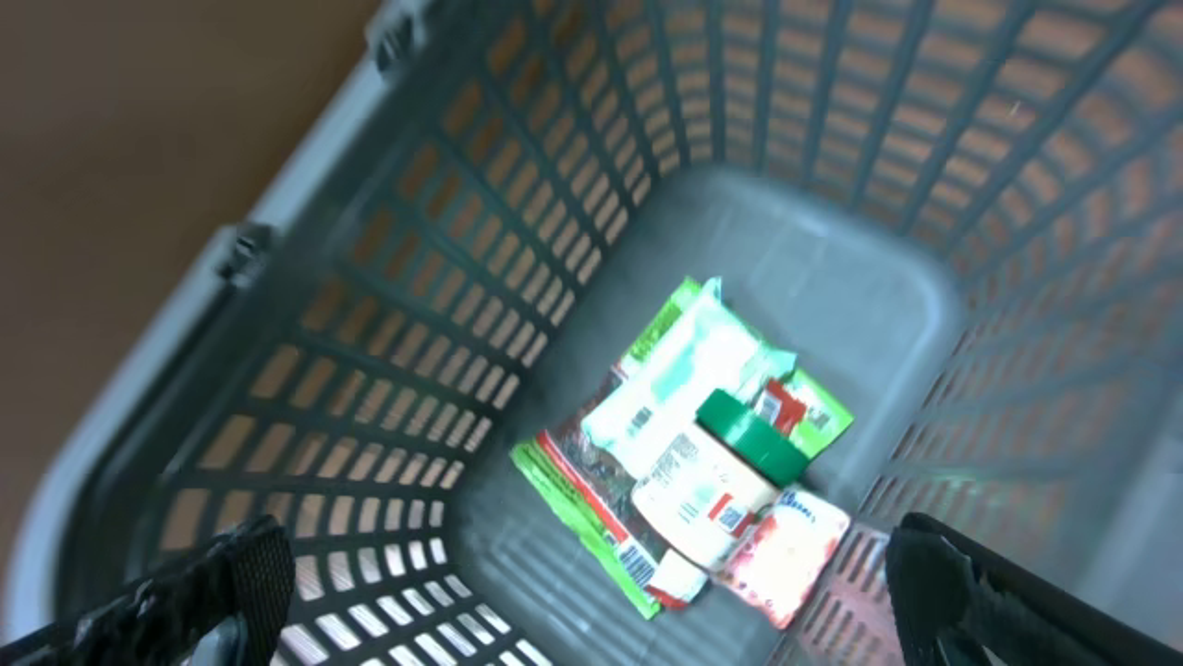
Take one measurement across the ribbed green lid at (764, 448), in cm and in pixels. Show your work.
Physical span: about 6.2 cm
Opposite edges: (706, 401), (798, 476)
Apparent span = sqrt((798 - 706)^2 + (476 - 401)^2) = 119 px
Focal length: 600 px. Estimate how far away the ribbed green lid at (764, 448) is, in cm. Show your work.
Distance from the camera = focal length * physical span / apparent span = 600 * 6.2 / 119 = 31.3 cm
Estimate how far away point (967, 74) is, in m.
0.27
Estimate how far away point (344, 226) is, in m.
0.26
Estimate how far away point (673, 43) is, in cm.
34.8
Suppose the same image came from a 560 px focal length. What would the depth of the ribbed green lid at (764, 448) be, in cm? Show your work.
Distance from the camera = focal length * physical span / apparent span = 560 * 6.2 / 119 = 29.2 cm
